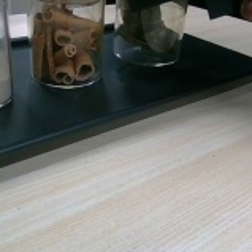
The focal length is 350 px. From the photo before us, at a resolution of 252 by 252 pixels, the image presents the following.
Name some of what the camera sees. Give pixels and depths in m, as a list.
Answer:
- bay-leaf jar (149,13): 0.325 m

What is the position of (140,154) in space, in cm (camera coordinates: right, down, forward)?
(0.9, 1.9, 22.8)

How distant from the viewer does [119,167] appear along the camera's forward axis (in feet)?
0.701

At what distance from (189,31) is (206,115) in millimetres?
267

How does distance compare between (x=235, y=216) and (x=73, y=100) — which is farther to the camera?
(x=73, y=100)

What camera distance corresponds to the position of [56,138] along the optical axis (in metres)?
0.214

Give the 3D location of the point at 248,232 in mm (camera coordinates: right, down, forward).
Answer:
(61, 54, 177)

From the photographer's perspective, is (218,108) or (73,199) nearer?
(73,199)

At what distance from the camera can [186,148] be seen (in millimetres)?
240

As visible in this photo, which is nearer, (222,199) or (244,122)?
(222,199)

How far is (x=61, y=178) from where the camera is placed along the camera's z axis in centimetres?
19.9

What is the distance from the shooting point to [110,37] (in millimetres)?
442

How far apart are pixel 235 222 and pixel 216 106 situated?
0.138 meters

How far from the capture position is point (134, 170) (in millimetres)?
213

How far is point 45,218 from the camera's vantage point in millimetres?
171

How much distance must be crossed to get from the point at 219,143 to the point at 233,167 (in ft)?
0.092

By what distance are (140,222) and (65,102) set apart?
0.425 feet

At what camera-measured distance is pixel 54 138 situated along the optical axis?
8.40 inches
